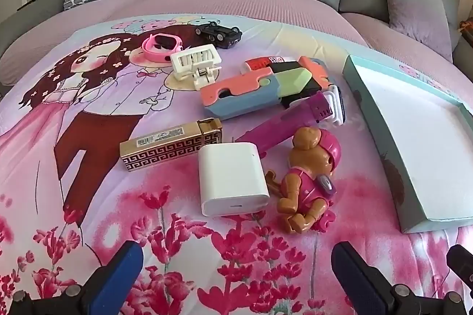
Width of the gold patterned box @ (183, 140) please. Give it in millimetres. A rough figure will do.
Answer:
Approximately 22 mm.
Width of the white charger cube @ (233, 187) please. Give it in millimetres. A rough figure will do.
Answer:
Approximately 39 mm.
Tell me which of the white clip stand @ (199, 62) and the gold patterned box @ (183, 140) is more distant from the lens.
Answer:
Farther: the white clip stand
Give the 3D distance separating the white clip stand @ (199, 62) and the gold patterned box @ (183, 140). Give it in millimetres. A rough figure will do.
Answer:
Approximately 100 mm.
